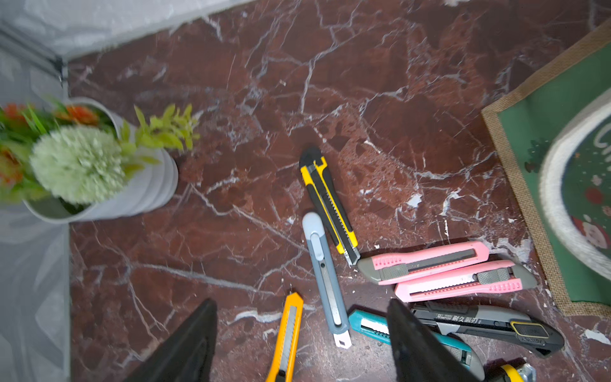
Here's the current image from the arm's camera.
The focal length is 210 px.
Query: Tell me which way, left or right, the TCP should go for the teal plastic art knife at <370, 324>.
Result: right
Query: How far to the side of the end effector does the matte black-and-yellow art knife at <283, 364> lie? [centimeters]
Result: 2.7 centimeters left
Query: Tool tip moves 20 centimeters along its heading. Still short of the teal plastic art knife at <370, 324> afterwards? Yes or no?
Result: no
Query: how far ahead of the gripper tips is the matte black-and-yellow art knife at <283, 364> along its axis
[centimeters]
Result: 8.9 centimeters
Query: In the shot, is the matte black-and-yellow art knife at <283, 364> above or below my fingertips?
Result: below
